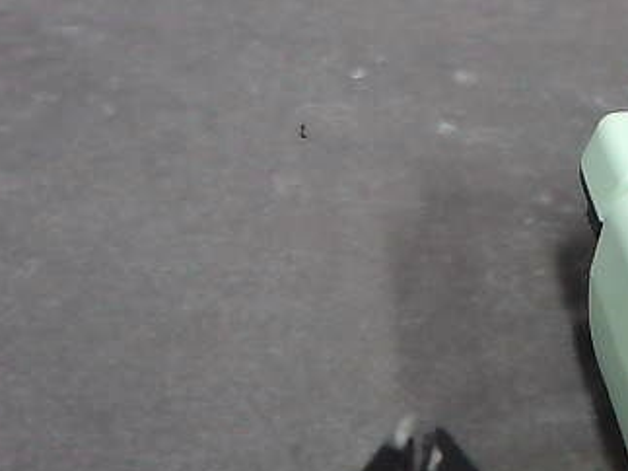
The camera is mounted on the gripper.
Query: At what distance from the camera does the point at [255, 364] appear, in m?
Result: Seen from the camera, the point at [255, 364] lies at a depth of 0.312 meters.
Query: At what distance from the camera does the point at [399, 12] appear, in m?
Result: Seen from the camera, the point at [399, 12] lies at a depth of 0.622 meters.
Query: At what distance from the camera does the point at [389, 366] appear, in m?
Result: Seen from the camera, the point at [389, 366] lies at a depth of 0.309 meters.
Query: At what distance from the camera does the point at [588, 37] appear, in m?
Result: Seen from the camera, the point at [588, 37] lies at a depth of 0.577 meters.
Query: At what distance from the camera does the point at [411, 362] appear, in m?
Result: Seen from the camera, the point at [411, 362] lies at a depth of 0.311 meters.
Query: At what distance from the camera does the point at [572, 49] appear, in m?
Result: Seen from the camera, the point at [572, 49] lies at a depth of 0.560 meters.
